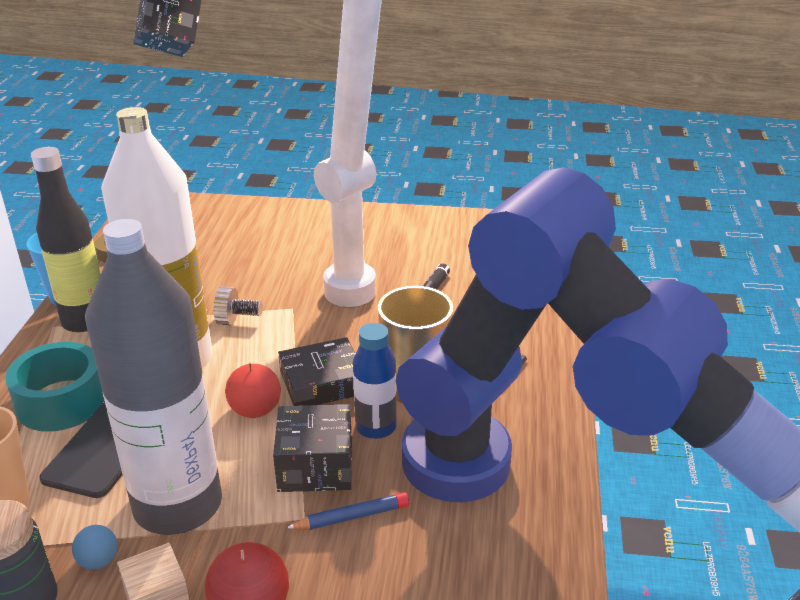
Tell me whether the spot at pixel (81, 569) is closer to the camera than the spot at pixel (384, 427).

yep

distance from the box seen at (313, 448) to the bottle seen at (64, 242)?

414 mm

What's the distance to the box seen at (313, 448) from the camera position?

900 mm

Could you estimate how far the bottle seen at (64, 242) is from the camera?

1078 mm

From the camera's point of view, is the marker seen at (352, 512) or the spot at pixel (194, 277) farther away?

the spot at pixel (194, 277)

